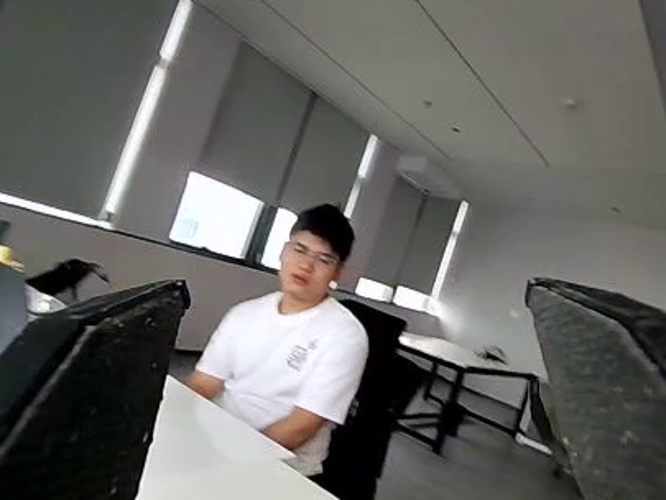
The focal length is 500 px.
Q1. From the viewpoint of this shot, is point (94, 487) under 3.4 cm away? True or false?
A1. false

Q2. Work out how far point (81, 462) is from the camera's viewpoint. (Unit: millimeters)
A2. ~66 mm

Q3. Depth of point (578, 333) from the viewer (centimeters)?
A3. ~7.8 cm

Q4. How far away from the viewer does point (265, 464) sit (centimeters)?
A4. ~89.0 cm

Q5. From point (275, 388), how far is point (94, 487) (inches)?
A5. ~48.9 in

